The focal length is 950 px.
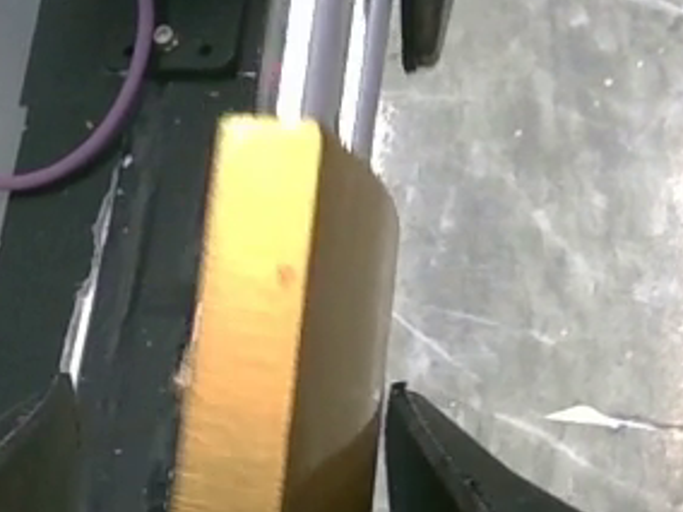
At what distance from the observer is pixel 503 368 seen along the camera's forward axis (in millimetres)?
390

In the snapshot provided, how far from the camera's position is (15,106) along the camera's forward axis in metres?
0.475

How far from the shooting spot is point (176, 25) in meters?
0.468

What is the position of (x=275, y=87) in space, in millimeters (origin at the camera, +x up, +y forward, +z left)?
(14, 79, 6)

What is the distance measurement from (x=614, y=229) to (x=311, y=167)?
0.349 metres

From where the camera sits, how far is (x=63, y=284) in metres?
0.434

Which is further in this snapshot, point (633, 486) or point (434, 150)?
point (434, 150)

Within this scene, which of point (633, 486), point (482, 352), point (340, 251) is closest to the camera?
point (340, 251)

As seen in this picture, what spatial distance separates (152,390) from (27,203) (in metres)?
0.118

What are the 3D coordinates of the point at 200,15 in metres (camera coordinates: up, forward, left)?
(0.118, 0.467, 0.070)

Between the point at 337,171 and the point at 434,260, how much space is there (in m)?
0.337

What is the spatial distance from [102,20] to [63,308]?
0.502 feet

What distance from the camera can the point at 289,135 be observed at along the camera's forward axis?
7.3 centimetres

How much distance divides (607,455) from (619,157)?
12.6 cm

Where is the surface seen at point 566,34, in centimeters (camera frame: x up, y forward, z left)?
(9.9, 43.7, -10.0)

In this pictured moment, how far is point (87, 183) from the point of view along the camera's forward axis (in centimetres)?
45.0

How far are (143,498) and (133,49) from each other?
220 millimetres

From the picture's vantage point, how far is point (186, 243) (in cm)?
43.4

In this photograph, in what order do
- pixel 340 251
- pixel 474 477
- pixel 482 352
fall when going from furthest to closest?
pixel 482 352 → pixel 474 477 → pixel 340 251

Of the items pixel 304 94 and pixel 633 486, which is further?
pixel 633 486

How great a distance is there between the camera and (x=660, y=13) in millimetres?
432

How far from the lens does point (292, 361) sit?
69mm
